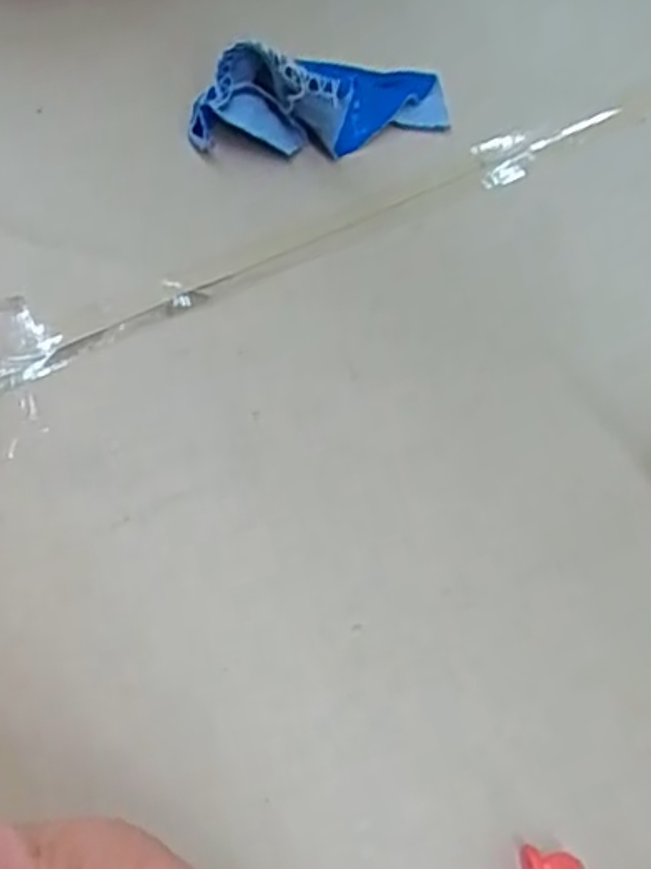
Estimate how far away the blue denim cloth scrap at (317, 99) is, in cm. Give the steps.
Opposite edges: (193, 101), (448, 111)
True size ~ 8.9 cm
Apparent size = sqrt((448 - 193)**2 + (111 - 101)**2) = 255 px
Focal length ~ 990 px
Distance from the camera = focal length * true size / apparent size = 990 * 8.9 / 255 = 34.6 cm
